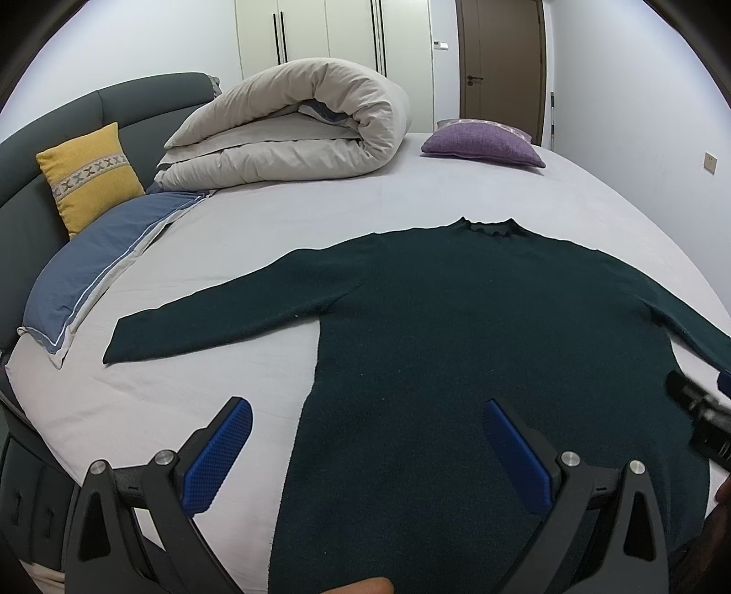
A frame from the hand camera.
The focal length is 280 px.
In this picture, how far from the camera is the spot at [365, 379]? 24.1 cm
Need depth of the spot at [561, 400] from the camera. 18.9 cm
Need depth of the spot at [161, 292] from the camera. 39.0 cm
Depth of the spot at [147, 394] from the viewer? 24.1 cm
Is the spot at [208, 325] more in the foreground than the spot at [489, 520]? (Y/N) N
I want to know how far the spot at [449, 462] is from the camera. 17.2 cm
Work out how far the spot at [208, 325] is from the spot at [489, 520]. 35.2 cm
